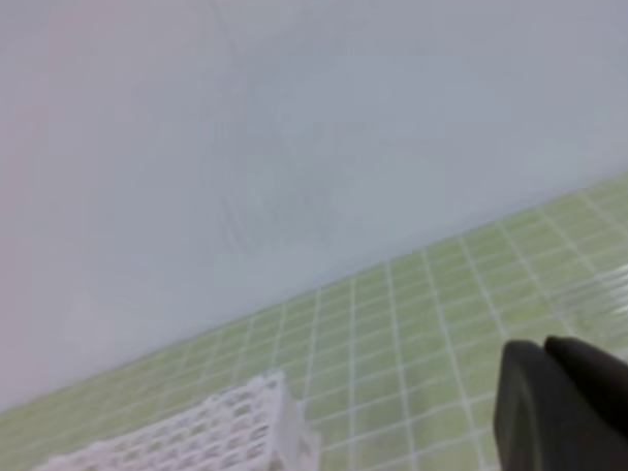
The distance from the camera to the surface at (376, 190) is 0.790 m.
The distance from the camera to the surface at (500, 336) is 0.539 m.
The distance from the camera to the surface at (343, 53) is 0.730 m.
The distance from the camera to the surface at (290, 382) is 0.622 m.
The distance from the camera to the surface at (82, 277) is 0.847 m.
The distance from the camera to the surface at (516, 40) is 0.722 m.
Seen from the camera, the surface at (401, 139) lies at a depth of 0.766 m.
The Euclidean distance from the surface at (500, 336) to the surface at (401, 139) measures 0.308 m.
